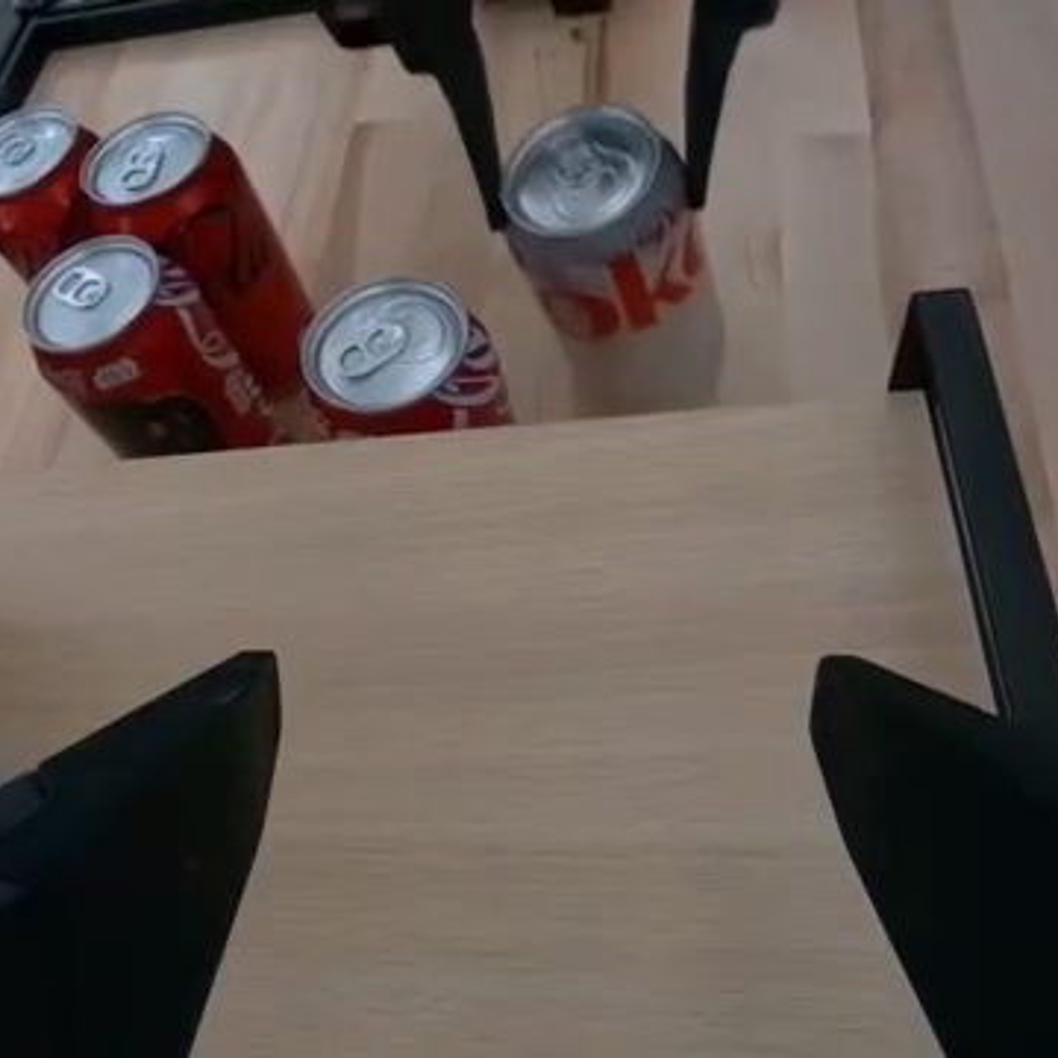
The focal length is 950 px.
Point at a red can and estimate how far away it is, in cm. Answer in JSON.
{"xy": [139, 357], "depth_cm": 32.9}
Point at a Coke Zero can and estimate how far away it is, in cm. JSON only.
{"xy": [398, 351], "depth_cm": 30.0}
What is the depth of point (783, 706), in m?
0.195
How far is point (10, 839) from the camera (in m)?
0.063
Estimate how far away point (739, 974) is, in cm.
17.5
